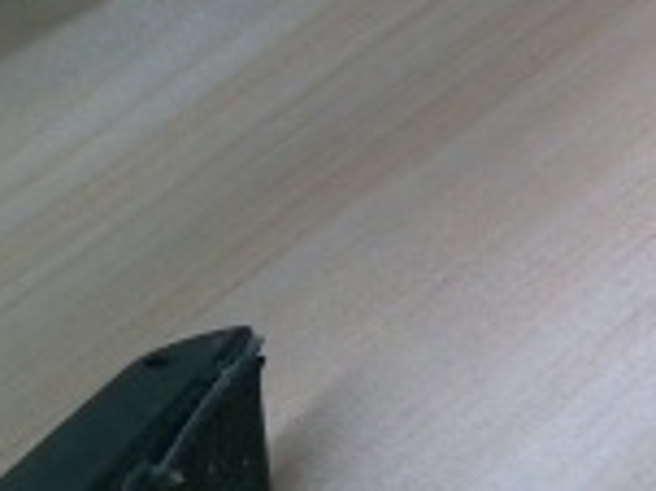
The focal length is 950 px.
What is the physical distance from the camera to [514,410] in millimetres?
106

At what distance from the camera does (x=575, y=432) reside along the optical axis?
0.339 ft

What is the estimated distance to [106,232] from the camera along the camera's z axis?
0.130m

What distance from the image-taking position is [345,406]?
0.111m

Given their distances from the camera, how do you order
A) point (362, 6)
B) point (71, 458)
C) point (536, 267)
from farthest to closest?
1. point (362, 6)
2. point (536, 267)
3. point (71, 458)

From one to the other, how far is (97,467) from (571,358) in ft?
0.195

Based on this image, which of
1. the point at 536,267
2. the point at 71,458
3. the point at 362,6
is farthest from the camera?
the point at 362,6

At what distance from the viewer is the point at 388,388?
0.111 metres

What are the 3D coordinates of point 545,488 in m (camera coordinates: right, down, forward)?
(0.024, 0.027, 0.101)

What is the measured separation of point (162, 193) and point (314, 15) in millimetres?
36

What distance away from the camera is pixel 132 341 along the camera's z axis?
4.75 inches

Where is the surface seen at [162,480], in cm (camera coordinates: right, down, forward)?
(-1.2, 1.7, 7.2)

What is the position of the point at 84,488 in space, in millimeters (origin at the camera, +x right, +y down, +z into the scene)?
(-16, 16, 66)

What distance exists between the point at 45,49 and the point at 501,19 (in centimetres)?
6.6

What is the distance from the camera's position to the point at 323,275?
0.396 ft

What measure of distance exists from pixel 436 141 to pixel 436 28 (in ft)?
0.068

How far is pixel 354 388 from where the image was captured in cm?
11.2

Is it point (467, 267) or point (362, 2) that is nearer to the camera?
point (467, 267)

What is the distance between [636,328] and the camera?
109mm

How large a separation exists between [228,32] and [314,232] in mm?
38

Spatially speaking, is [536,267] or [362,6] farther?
[362,6]

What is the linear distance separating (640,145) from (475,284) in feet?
0.101

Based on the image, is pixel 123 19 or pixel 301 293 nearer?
pixel 301 293
